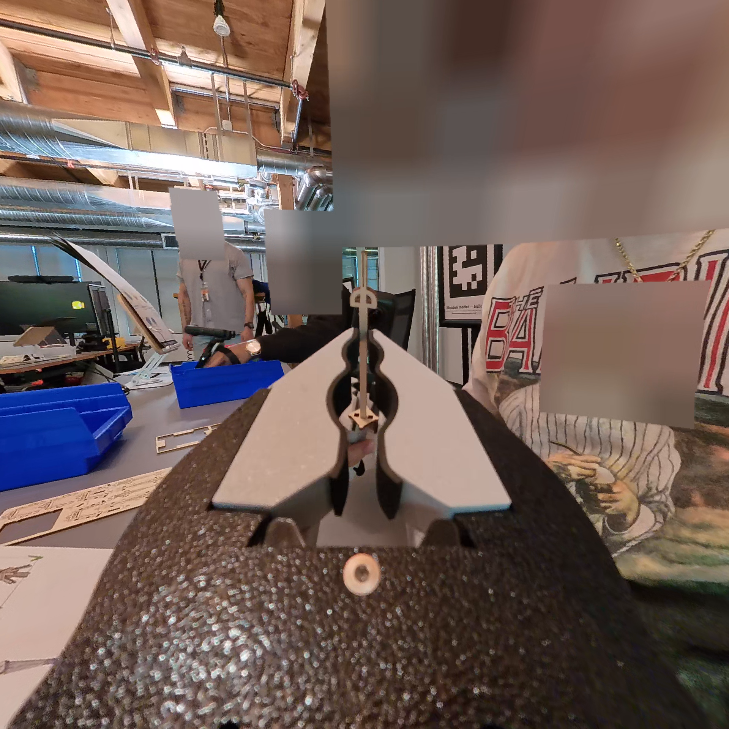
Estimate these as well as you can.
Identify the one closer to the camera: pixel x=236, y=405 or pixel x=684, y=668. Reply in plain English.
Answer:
Pixel x=684, y=668, by the look of it.
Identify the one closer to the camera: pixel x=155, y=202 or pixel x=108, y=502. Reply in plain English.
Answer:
Pixel x=108, y=502, by the look of it.
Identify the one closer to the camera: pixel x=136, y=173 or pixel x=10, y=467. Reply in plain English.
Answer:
Pixel x=10, y=467, by the look of it.
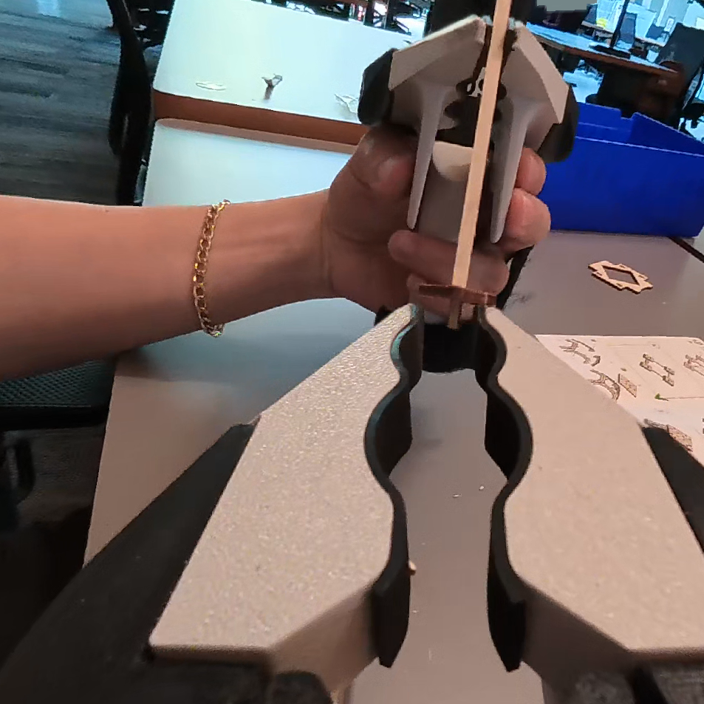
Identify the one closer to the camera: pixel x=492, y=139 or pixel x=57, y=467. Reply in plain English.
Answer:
Pixel x=492, y=139, by the look of it.
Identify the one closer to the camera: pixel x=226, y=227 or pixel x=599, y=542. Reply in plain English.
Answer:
Pixel x=599, y=542, by the look of it.
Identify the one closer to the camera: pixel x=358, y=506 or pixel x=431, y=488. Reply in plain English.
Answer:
Pixel x=358, y=506, by the look of it.
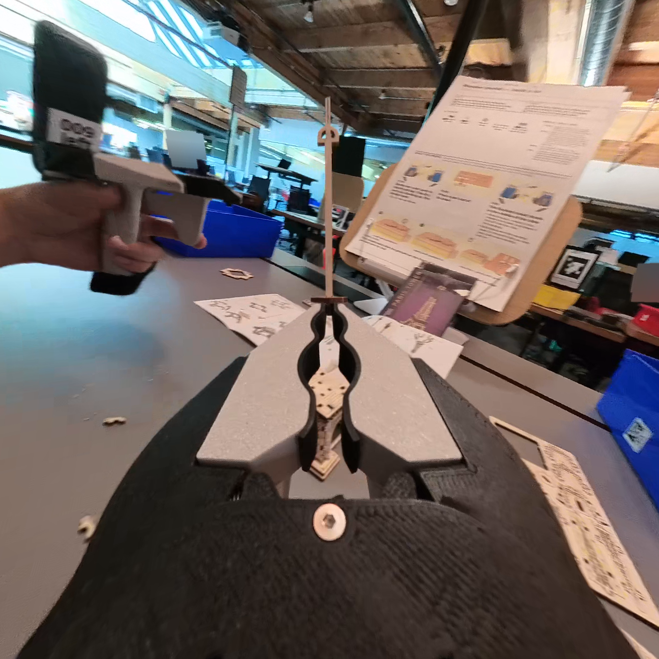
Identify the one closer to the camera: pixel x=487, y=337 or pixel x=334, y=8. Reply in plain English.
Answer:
Pixel x=487, y=337, by the look of it.
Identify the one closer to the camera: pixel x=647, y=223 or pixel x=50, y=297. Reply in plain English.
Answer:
Pixel x=50, y=297, by the look of it.
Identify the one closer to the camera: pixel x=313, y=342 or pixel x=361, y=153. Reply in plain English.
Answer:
Pixel x=313, y=342, by the look of it.
